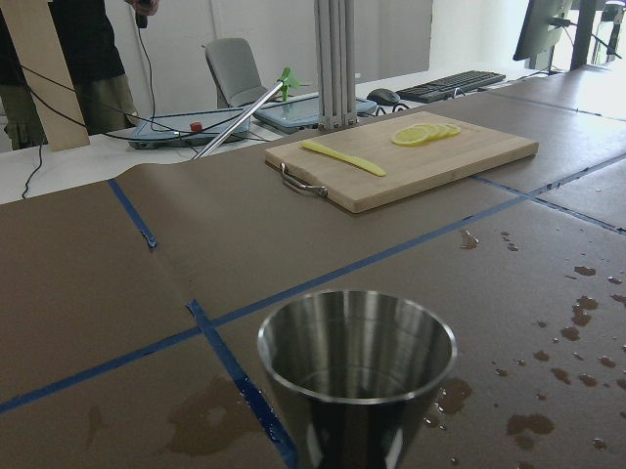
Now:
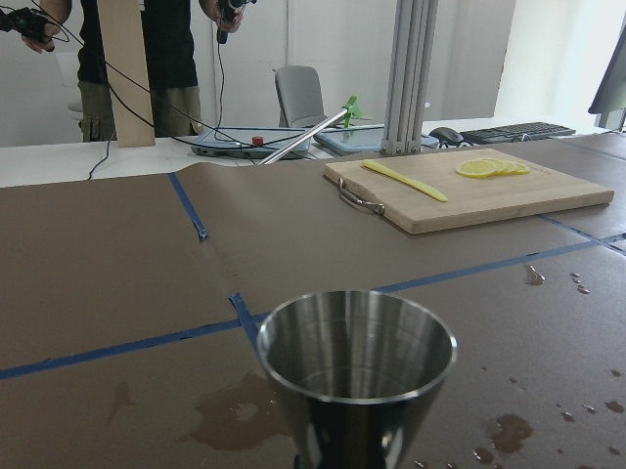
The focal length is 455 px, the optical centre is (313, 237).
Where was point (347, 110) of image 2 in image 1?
[283, 83]
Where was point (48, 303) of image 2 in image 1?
[6, 340]
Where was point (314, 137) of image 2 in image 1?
[253, 115]
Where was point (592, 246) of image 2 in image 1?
[520, 202]
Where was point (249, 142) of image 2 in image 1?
[188, 129]
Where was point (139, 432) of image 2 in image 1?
[117, 454]
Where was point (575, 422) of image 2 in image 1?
[508, 376]
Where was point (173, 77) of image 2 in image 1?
[97, 69]
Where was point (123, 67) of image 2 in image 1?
[41, 69]
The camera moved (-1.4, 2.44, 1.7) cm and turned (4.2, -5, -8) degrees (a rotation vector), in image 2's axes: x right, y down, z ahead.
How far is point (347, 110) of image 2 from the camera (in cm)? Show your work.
Match in image 1: (283, 83)
Lens distortion: small
Corrected for the turn = (283, 83) rotated by (-4.2, 5, 8) degrees = (342, 119)
Parallax in y = 119 - 110 = 9 px, too small to triangulate
Depth by eye ~ 132.6 cm
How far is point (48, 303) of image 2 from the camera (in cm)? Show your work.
Match in image 1: (6, 340)
Lens distortion: small
Corrected for the turn = (6, 340) rotated by (-4.2, 5, 8) degrees = (44, 329)
Parallax in y = 329 - 303 = 26 px
Pixels from centre = 329 - 237 = 92 px
Depth = (focal length * move down - pixels from centre * move ahead) / parallax = (455 * 2.44 - 92 * 1.7) / 26 = (1110.2 - 156.4) / 26 = 953.8 / 26 = 36.7 cm
